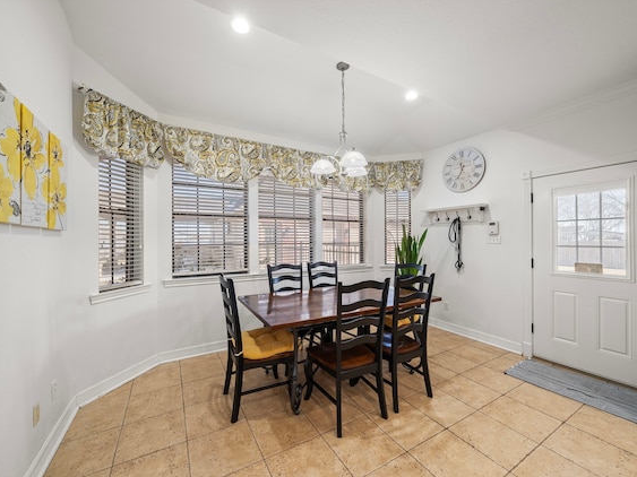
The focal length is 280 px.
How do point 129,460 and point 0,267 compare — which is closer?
point 0,267

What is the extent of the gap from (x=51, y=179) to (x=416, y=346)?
2.84 metres

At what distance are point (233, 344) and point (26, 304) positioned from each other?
1.20 m

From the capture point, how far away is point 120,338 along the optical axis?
101 inches

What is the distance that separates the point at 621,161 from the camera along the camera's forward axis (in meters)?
2.43

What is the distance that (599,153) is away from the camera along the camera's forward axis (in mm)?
2570

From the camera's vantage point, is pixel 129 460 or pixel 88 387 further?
pixel 88 387

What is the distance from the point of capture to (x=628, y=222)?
242 centimetres

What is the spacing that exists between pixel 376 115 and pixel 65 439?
161 inches

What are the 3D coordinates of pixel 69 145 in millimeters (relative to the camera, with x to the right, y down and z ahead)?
(-1916, -719, 2149)

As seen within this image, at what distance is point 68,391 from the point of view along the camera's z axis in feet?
6.80

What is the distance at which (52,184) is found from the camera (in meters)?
1.77

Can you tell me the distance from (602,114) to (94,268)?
15.5ft

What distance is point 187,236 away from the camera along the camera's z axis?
322 centimetres

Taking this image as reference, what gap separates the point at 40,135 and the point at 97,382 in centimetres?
198

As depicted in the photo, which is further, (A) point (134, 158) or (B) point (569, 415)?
(A) point (134, 158)

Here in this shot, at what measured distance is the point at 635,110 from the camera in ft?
7.78

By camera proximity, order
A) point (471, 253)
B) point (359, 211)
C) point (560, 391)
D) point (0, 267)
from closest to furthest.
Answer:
point (0, 267)
point (560, 391)
point (471, 253)
point (359, 211)

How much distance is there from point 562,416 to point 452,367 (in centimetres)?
90

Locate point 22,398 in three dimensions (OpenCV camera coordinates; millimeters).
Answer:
(-1543, 834, 1452)

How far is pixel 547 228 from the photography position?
9.62 ft

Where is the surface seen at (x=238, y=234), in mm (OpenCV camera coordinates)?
(-1016, -50, 3519)

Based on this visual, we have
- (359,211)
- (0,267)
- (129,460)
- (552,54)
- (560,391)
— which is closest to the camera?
(0,267)
